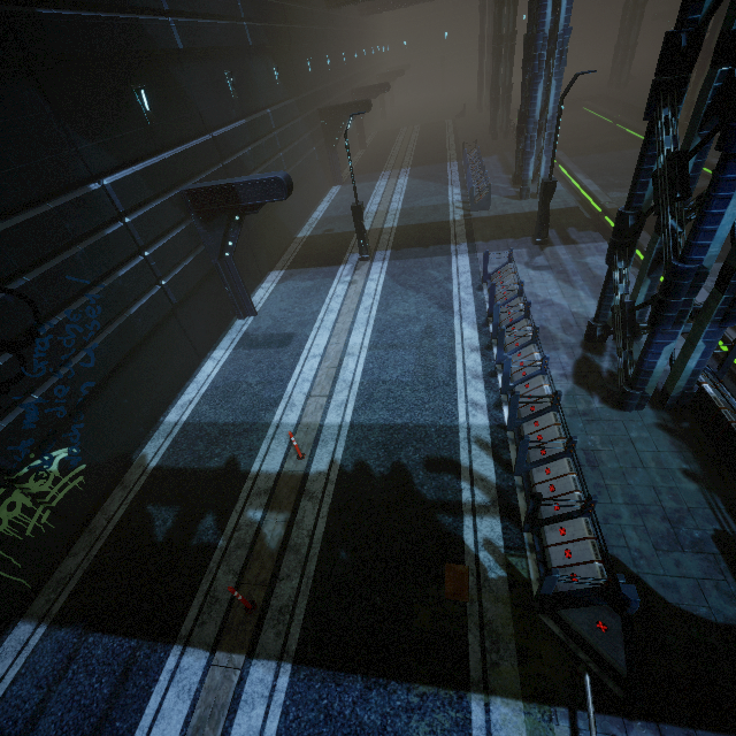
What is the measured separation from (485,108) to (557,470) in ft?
163

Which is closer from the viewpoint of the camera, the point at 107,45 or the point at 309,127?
the point at 107,45

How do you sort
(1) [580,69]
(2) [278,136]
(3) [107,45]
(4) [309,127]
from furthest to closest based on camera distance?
(1) [580,69]
(4) [309,127]
(2) [278,136]
(3) [107,45]

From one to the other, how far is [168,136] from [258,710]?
1472cm

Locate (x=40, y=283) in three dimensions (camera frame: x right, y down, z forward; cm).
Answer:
(-686, -177, 771)

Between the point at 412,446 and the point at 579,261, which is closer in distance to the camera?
the point at 412,446

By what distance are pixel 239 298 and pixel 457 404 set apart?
375 inches

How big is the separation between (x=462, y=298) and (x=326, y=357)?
5459 mm

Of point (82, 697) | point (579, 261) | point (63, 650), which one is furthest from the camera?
point (579, 261)

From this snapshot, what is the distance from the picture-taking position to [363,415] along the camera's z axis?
32.3ft

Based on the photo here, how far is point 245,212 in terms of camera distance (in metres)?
12.1

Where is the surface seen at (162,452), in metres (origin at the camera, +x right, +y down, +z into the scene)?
(-5.60, 2.30, 10.03)

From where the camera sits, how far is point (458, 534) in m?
7.12

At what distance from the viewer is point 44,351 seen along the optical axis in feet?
25.4

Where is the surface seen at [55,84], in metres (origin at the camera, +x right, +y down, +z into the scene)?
(-7.05, -6.40, 8.31)

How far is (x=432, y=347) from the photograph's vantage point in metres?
11.5

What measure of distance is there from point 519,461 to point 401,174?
2596cm

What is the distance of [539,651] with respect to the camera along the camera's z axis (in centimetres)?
562

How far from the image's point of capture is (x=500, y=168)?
80.6ft

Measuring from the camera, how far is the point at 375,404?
1010 cm

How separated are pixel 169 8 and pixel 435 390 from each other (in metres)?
14.5

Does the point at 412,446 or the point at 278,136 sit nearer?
the point at 412,446

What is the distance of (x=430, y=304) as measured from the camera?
1345cm
